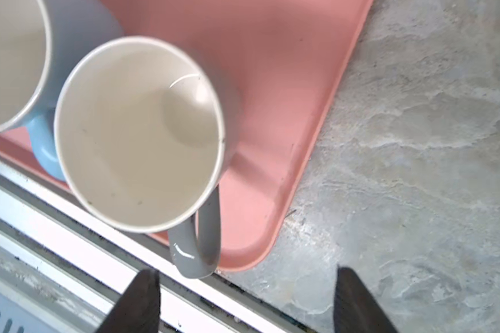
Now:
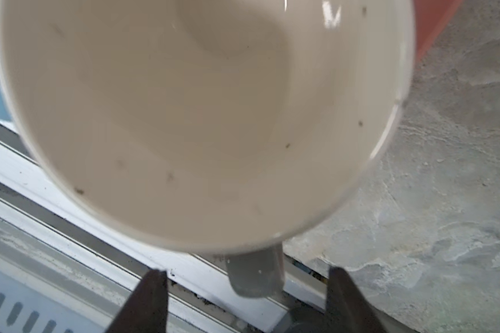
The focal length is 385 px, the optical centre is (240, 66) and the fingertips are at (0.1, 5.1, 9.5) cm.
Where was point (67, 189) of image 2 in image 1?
[94, 211]
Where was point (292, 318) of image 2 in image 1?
out of view
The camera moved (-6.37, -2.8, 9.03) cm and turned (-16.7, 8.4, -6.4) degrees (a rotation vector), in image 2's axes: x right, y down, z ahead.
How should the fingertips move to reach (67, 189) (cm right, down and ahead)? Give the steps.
Same point in image 1: (94, 211)
Lens distortion: small, but non-square pixels can throw off triangulation
Depth by eye ≈ 8.2 cm
Right of the camera ≈ -3.7 cm
Down from the camera ≈ 2.4 cm
From the fingertips = (right, down, depth) − fingertips = (-3.7, 2.4, 8.2) − (0.1, 5.1, 9.5) = (-3.8, -2.7, -1.3) cm
Between the fingers? no
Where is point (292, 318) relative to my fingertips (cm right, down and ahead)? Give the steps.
Same point in image 1: out of view, so can't triangulate
Depth by eye ≈ 21.5 cm
Right of the camera ≈ 2.9 cm
Down from the camera ≈ 13.1 cm
From the fingertips = (right, down, depth) − fingertips = (2.9, 13.1, 21.5) − (0.1, 5.1, 9.5) = (2.8, 8.0, 12.0) cm
Between the fingers? no
